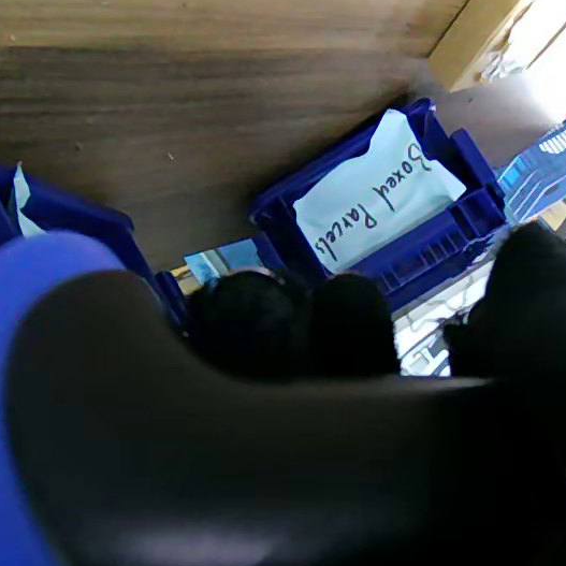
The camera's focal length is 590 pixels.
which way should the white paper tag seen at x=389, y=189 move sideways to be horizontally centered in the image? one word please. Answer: left
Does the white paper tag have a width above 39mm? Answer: yep
